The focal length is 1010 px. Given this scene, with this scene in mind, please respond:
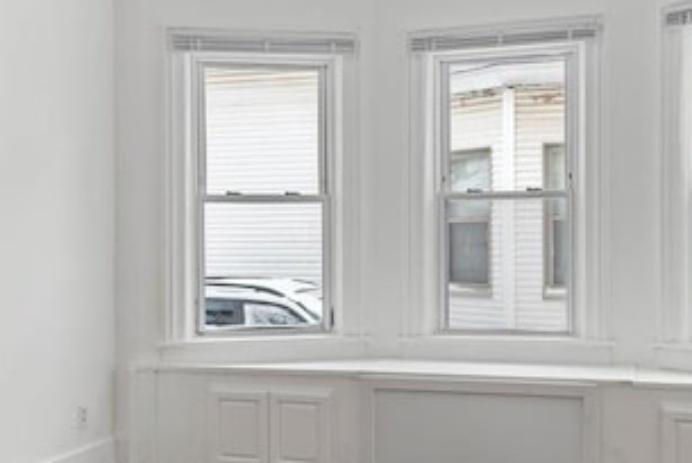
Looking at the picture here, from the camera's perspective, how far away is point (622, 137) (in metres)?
5.01

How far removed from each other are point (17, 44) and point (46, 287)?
114cm

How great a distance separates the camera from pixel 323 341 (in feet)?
18.0

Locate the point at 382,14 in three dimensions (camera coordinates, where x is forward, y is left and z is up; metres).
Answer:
(5.48, -0.20, 1.19)

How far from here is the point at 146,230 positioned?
212 inches

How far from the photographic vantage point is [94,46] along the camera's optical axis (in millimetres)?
5227

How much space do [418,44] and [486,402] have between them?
194 cm

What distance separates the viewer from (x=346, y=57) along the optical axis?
18.0ft

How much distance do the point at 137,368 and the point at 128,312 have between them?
30 centimetres

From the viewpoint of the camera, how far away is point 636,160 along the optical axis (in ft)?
16.3

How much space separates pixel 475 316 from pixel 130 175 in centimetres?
199

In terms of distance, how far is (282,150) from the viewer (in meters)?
5.52

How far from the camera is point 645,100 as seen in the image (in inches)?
196

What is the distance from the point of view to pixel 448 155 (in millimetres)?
5456

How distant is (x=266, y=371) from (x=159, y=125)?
1.42m

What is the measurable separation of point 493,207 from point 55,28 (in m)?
2.41

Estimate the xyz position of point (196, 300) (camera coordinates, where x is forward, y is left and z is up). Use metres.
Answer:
(5.46, 0.81, -0.37)

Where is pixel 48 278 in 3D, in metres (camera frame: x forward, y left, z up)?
(4.85, 1.42, -0.22)
